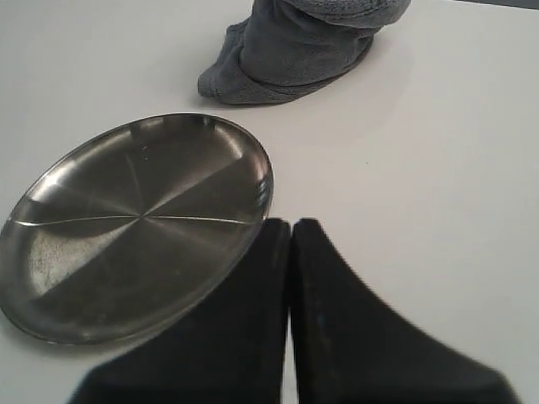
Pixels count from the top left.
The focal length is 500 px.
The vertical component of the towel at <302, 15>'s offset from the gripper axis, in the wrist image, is two centimetres up.
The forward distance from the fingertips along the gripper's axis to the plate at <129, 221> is thirty-one centimetres.
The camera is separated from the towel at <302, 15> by fifty centimetres.
